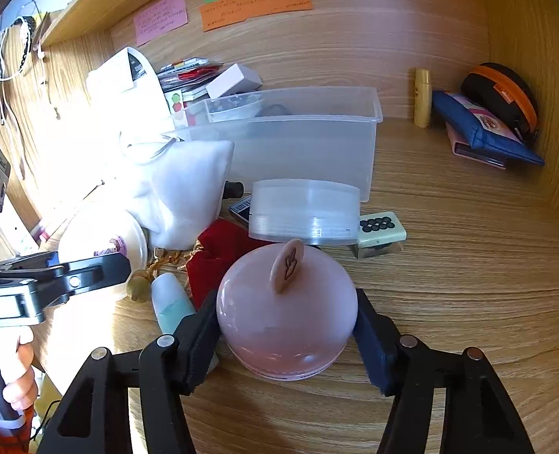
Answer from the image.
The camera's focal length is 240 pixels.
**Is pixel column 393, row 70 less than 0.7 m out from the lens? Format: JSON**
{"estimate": true}

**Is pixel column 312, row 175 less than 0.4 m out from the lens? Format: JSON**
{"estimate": true}

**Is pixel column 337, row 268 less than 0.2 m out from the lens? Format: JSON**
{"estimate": true}

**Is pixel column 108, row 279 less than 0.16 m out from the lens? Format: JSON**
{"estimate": true}

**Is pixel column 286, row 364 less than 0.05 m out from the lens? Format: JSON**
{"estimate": false}

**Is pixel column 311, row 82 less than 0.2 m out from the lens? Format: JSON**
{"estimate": false}

